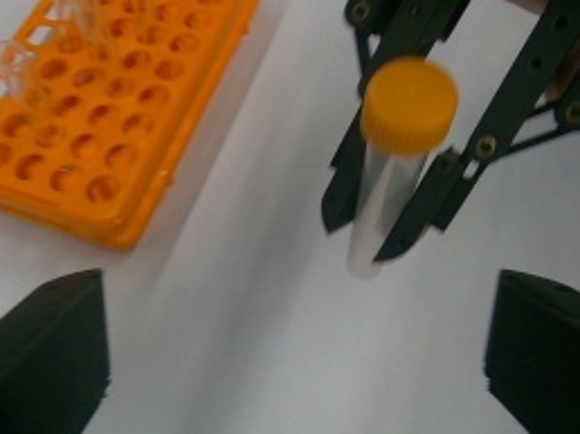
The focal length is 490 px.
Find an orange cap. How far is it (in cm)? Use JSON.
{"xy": [410, 100], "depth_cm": 10.8}
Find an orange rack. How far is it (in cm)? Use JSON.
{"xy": [84, 181], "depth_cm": 26.3}
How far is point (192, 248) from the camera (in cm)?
29.9
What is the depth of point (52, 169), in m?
0.265
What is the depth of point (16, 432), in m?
0.065
